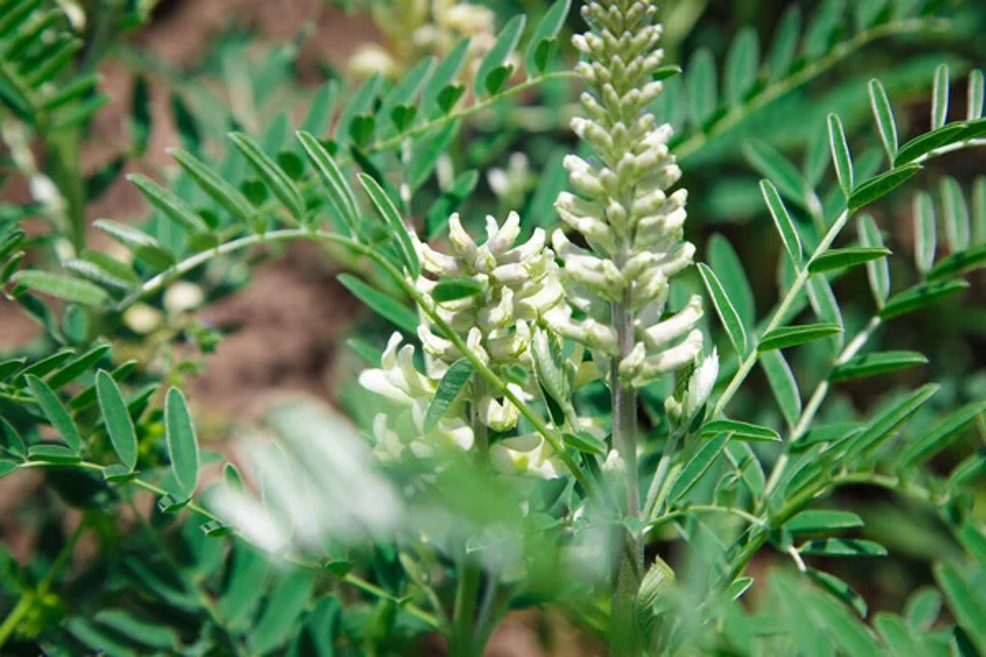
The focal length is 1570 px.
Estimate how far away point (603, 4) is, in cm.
28.5
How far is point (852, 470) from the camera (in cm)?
30.6
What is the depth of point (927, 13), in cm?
42.6
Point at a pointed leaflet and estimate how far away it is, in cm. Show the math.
Position in the image: (181, 444)
Endpoints: (173, 388), (188, 498)
Apparent size = √((188 − 173)² + (498 − 388)²) = 111 px
True size ≈ 2.3 cm
Distance from the camera = focal length × true size / apparent size = 1570 × 2.3 / 111 = 32.5 cm
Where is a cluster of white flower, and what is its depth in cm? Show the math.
Position in the image: (485, 339)
Endpoints: (426, 457), (515, 214)
Apparent size = √((515 − 426)² + (457 − 214)²) = 259 px
True size ≈ 5.1 cm
Distance from the camera = focal length × true size / apparent size = 1570 × 5.1 / 259 = 30.9 cm
